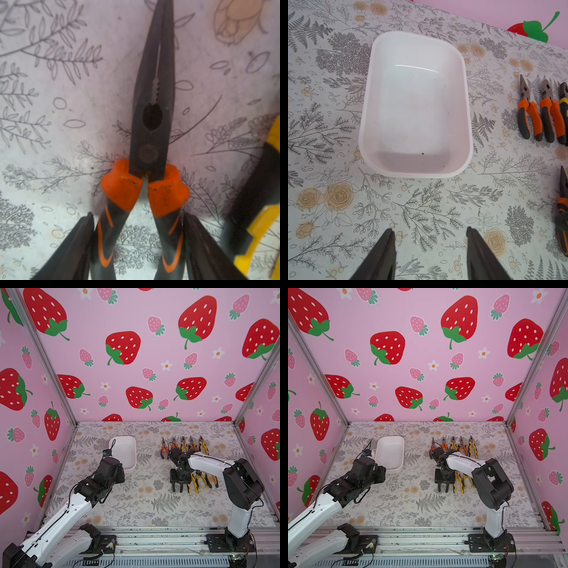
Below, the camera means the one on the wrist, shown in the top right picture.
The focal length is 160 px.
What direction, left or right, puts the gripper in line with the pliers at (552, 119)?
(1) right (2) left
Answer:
1
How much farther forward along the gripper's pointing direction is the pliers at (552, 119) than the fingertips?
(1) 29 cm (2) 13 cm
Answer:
1
